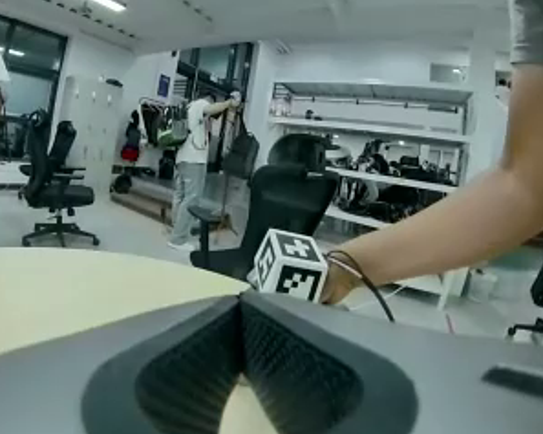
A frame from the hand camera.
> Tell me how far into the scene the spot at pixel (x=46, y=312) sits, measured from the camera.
37.7 centimetres.
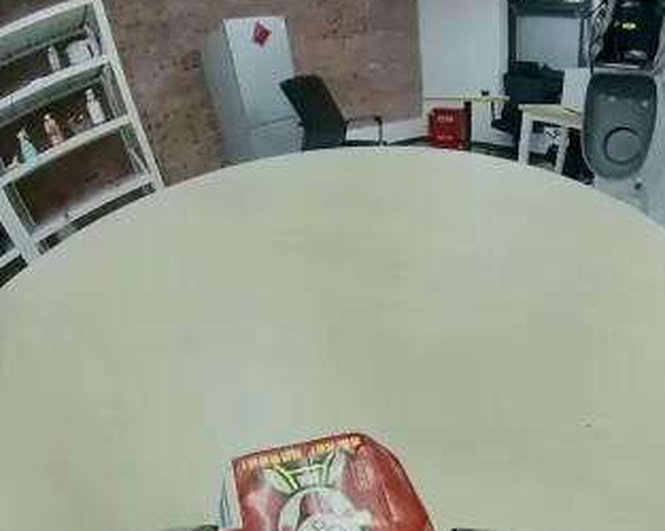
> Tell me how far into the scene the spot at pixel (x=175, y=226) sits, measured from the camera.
44.0 centimetres.
